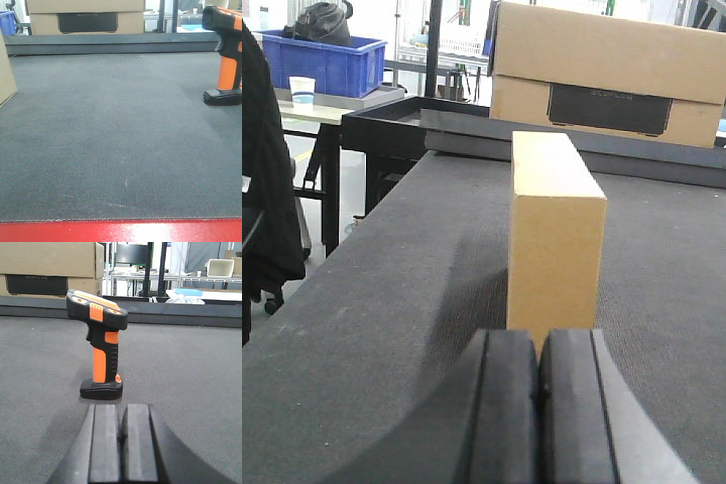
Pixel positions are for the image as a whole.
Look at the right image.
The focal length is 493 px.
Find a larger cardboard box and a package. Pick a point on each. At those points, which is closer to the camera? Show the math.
Larger cardboard box: pixel (612, 76), depth ≈ 97.0 cm
Package: pixel (556, 236), depth ≈ 29.1 cm
Compare the depths: 29.1 < 97.0
Closer to the camera: package
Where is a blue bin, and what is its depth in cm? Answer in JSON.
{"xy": [319, 63], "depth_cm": 157.5}
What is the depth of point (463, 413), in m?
0.082
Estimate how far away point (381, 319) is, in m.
0.419
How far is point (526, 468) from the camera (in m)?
0.073
